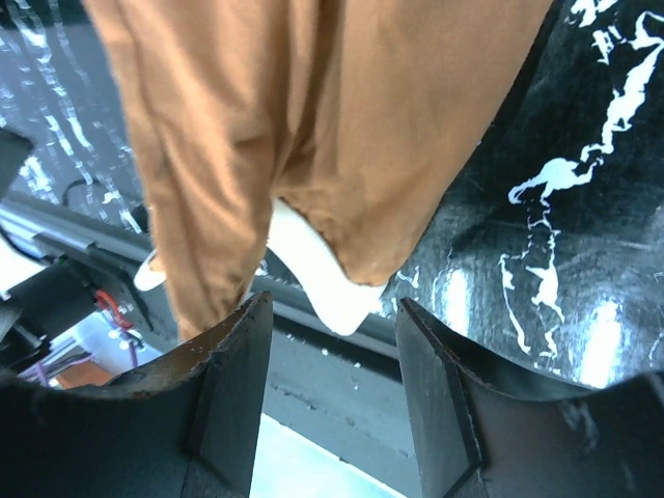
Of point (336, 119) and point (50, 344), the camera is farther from point (50, 344).
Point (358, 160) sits 5.3 inches from the camera.
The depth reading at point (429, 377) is 3.8 inches.
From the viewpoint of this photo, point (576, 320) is 5.2 inches away.
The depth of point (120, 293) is 14.9 inches.
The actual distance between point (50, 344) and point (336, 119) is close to 15.4 inches.
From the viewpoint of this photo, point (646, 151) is 3.8 inches away.
